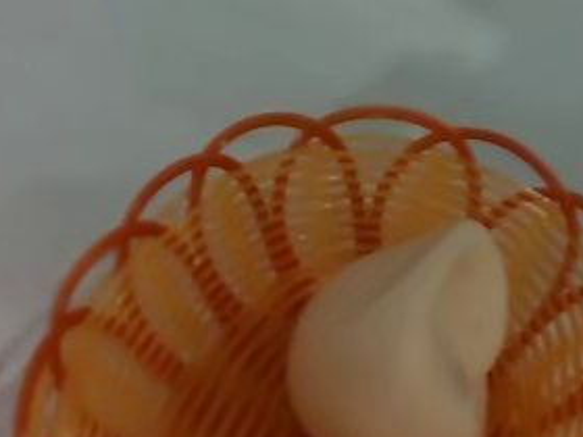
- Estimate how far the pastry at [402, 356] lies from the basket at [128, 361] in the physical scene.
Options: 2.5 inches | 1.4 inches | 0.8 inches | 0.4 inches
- 2.5 inches
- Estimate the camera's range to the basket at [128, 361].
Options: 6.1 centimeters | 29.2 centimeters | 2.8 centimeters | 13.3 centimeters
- 29.2 centimeters
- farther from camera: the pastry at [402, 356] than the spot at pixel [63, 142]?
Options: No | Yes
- No
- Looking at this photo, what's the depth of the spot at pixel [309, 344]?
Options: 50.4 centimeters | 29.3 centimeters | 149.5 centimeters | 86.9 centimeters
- 29.3 centimeters
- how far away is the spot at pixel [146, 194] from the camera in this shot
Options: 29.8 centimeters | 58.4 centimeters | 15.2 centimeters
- 29.8 centimeters
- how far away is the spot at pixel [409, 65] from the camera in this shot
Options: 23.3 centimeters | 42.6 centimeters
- 42.6 centimeters
